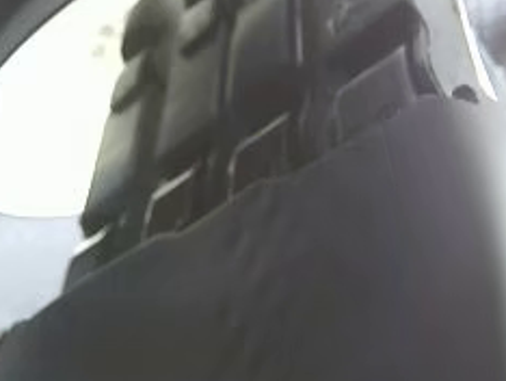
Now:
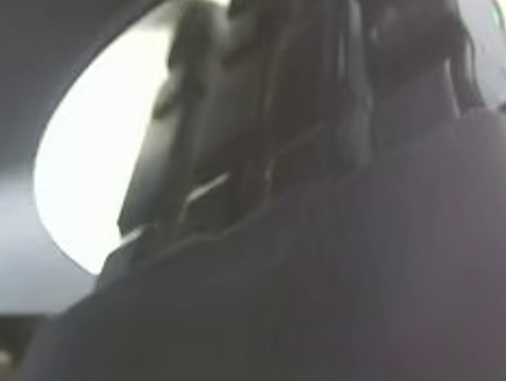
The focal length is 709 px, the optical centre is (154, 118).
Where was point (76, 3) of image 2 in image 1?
out of view
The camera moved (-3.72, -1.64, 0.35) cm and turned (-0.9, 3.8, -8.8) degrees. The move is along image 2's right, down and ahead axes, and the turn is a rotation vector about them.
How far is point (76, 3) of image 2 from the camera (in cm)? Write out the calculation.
In image 1: out of view, so can't triangulate
Estimated depth ~ 19.9 cm
